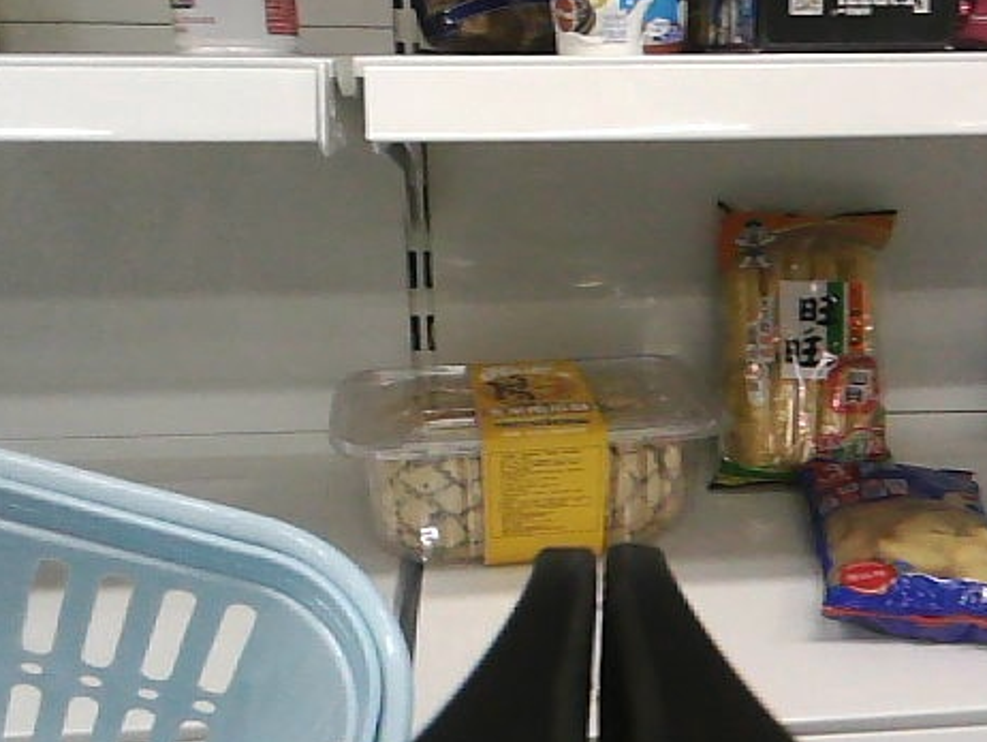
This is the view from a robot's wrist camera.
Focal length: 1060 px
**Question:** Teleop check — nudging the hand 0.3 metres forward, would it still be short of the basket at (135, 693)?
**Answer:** No.

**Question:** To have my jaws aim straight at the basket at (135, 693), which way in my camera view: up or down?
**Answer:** Down.

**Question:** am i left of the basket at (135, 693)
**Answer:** No.

